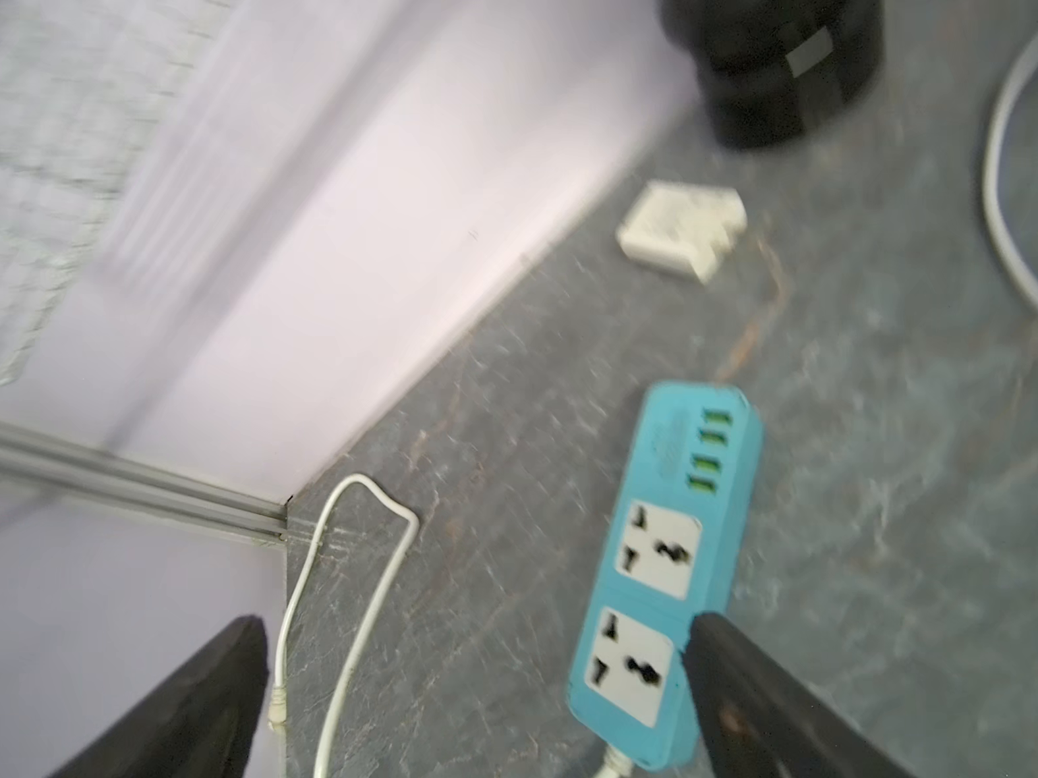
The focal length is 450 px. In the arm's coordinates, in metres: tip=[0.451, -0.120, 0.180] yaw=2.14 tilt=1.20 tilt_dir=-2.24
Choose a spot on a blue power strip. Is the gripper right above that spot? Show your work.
Blue power strip: at (665, 567)
Where the gripper would land: (710, 680)
Error right in the picture ≈ 0.001 m
Error up in the picture ≈ 0.041 m
Picture right, in the arm's axes = (cos(yaw), sin(yaw)) = (cos(2.14), sin(2.14)) = (-0.539, 0.842)
Picture up, in the arm's axes = (-sin(yaw), cos(yaw)) = (-0.842, -0.539)
Move = error right * picture right + error up * picture up = 0.001 * (-0.539, 0.842) + 0.041 * (-0.842, -0.539) = (-0.035, -0.021) m
Target = tip + move = (0.451, -0.120) + (-0.035, -0.021) = (0.416, -0.141) m
Length of the move = sqrt((-0.035)^2 + (-0.021)^2) = 0.041 m
Lined up (within 0.02 m)? 0.041 >= 0.02, so no
